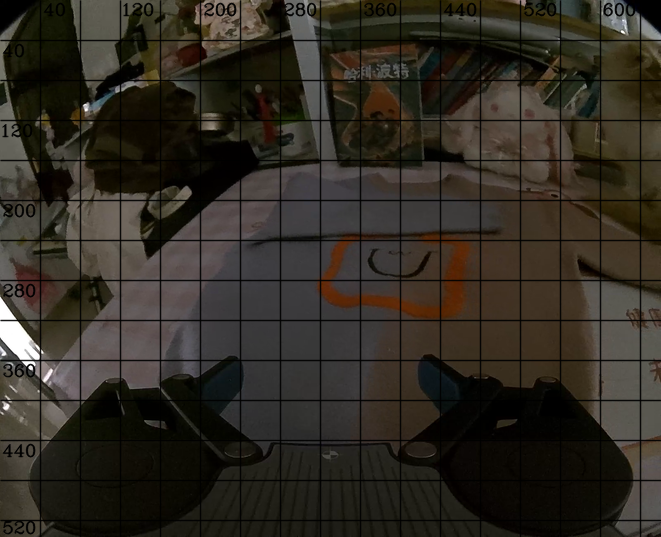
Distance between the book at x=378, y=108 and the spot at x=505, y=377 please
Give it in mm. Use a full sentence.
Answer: The Euclidean distance from the book at x=378, y=108 to the spot at x=505, y=377 measures 479 mm.
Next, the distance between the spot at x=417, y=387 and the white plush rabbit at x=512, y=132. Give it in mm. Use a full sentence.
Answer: The direct distance between the spot at x=417, y=387 and the white plush rabbit at x=512, y=132 works out to 440 mm.
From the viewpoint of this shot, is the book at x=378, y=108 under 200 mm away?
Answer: no
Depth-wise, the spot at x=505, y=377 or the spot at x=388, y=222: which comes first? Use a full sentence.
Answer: Of the spot at x=388, y=222 and the spot at x=505, y=377, the one nearer the lens is the spot at x=505, y=377.
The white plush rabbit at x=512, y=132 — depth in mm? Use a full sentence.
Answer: Seen from the camera, the white plush rabbit at x=512, y=132 lies at a depth of 391 mm.
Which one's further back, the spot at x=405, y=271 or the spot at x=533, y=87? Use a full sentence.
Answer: Of the two, the spot at x=405, y=271 and the spot at x=533, y=87, the farther is the spot at x=533, y=87.
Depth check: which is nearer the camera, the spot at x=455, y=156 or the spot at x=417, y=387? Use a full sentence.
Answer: Out of the spot at x=455, y=156 and the spot at x=417, y=387, closest to the camera is the spot at x=417, y=387.
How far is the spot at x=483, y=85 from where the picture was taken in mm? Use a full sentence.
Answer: In this image, the depth of the spot at x=483, y=85 is roughly 464 mm.
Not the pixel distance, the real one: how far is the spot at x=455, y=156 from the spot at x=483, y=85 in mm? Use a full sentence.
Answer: Measured point to point, the spot at x=455, y=156 and the spot at x=483, y=85 are 177 mm apart.
